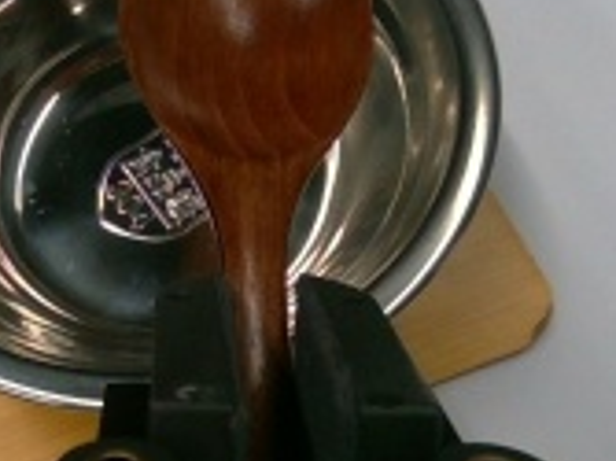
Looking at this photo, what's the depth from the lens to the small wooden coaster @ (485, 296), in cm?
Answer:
Around 19.1 cm.
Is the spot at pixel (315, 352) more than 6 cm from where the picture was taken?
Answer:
yes
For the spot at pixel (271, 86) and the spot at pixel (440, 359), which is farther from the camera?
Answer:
It's the spot at pixel (440, 359).
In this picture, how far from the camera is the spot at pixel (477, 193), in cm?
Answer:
14.9 cm.
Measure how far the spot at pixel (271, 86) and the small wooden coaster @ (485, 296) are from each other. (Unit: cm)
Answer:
Around 9.9 cm, point to point.
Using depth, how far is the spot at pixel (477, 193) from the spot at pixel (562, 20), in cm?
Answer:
Straight line: 10.5 cm.
